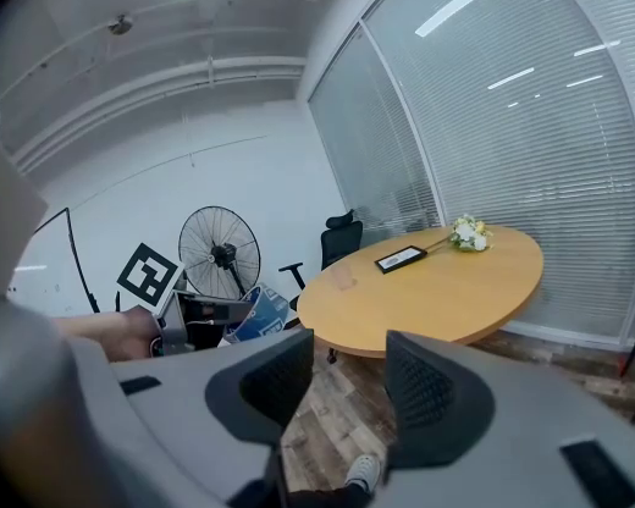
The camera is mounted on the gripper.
Which one is closer up, the point at (241, 250) or the point at (272, 257)? the point at (241, 250)
What's the distance to the point at (355, 171) from the camera position in m? 1.54 m
What's the z-distance of the point at (318, 243) from the camera in m? 1.97 m
